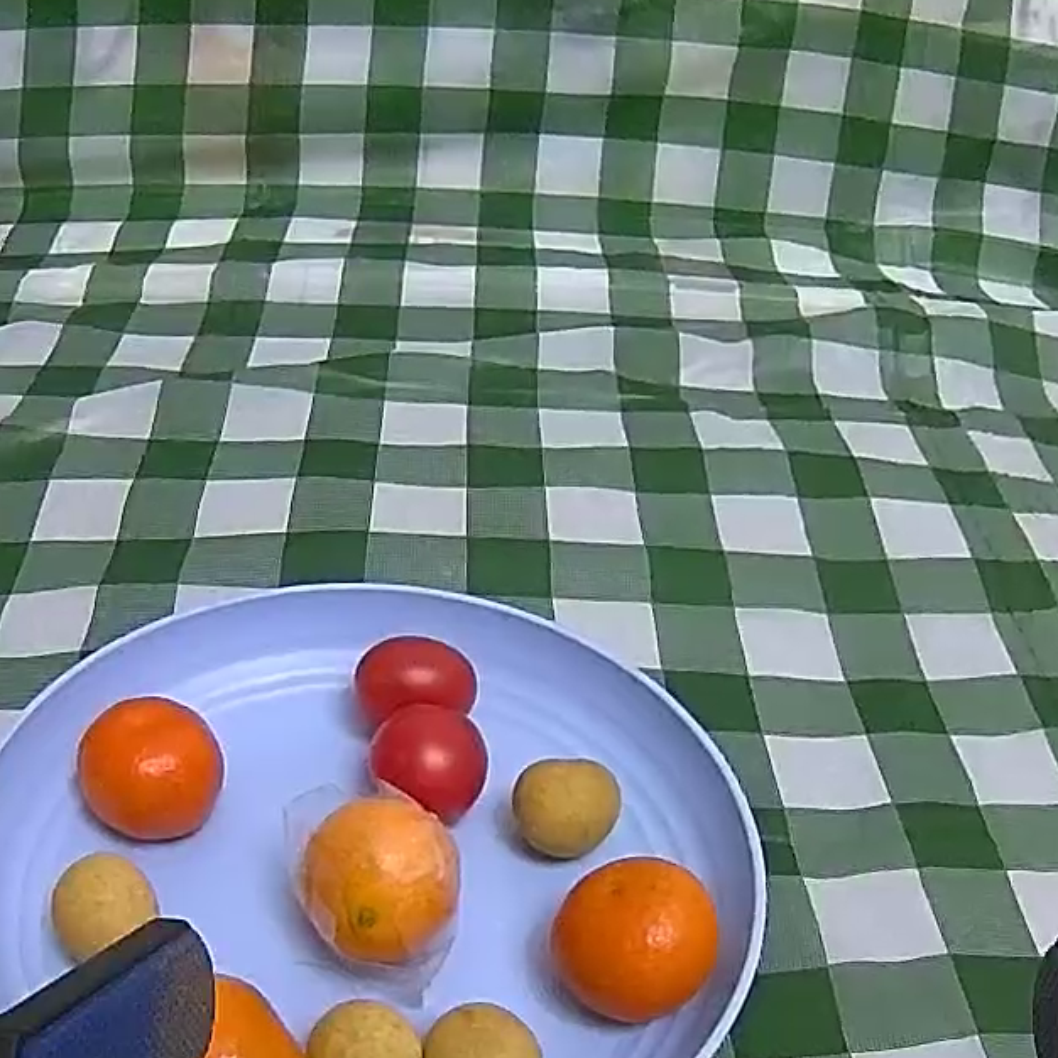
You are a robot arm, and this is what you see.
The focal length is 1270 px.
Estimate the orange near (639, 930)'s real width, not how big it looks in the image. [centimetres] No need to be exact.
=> 4 centimetres.
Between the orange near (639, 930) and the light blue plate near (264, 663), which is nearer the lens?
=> The orange.
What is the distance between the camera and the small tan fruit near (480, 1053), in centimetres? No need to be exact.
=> 26 centimetres.
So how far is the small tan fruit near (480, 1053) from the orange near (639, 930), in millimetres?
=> 45 millimetres.
